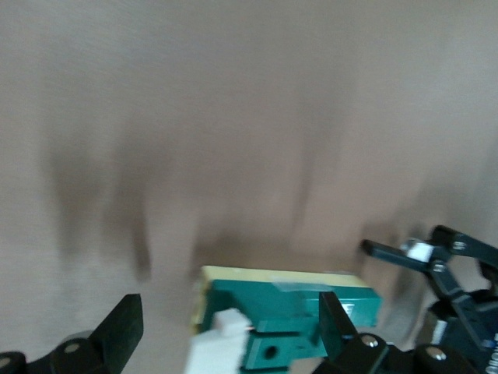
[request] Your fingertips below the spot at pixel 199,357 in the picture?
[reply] No.
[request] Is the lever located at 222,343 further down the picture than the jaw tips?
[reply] Yes.
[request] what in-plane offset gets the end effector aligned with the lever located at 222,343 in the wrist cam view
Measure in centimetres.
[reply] Left 0.3 cm, down 0.8 cm.
